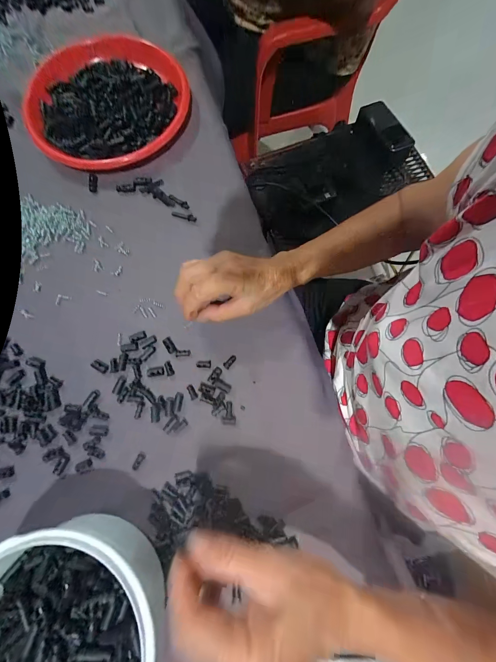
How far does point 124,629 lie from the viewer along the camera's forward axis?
216 millimetres

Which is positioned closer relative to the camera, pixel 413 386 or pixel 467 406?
pixel 467 406

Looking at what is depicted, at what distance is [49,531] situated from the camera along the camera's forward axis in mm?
222

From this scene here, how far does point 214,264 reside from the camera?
0.27 metres

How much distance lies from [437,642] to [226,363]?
27.0 cm

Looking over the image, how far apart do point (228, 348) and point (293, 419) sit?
10.9cm

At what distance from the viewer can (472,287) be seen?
0.19m

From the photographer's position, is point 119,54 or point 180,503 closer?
point 180,503

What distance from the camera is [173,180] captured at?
0.45 meters

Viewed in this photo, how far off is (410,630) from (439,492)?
92mm

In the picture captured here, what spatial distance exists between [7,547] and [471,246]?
16.59 inches

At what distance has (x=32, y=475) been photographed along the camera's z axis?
0.961ft

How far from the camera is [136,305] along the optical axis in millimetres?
336

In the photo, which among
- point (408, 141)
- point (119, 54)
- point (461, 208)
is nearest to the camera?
point (461, 208)

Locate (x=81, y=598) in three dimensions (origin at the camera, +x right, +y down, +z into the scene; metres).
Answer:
(-0.130, 0.208, 0.213)

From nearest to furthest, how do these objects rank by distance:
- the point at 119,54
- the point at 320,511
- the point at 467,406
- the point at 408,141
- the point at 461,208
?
1. the point at 467,406
2. the point at 461,208
3. the point at 320,511
4. the point at 119,54
5. the point at 408,141

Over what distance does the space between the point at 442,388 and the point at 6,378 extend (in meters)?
0.44

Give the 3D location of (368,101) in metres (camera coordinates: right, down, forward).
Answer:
(0.296, -0.566, 0.672)

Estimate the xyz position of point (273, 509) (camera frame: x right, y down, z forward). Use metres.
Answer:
(0.026, 0.186, 0.285)

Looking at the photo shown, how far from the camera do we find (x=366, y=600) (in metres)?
0.18

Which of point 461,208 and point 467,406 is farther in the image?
point 461,208

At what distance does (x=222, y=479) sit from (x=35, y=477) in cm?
20.0

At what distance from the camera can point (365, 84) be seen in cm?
62.0
